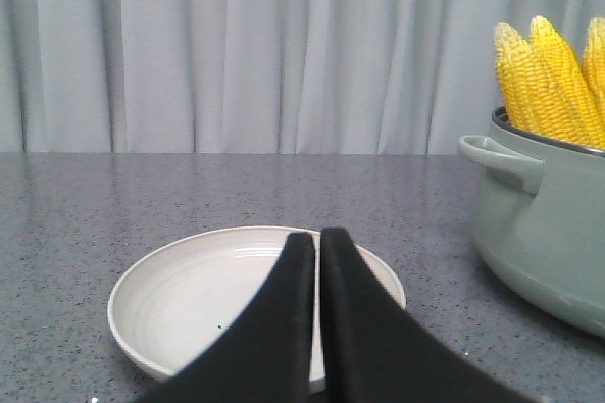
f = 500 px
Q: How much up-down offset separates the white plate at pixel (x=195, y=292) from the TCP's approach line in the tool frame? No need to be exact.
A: 17cm down
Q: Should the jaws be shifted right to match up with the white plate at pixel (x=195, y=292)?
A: no
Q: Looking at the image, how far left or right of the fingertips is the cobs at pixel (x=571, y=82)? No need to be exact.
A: 23cm right
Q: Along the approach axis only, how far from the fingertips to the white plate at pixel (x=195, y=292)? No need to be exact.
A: about 21cm
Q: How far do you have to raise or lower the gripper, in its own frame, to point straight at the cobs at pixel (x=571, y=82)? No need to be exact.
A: 5cm down
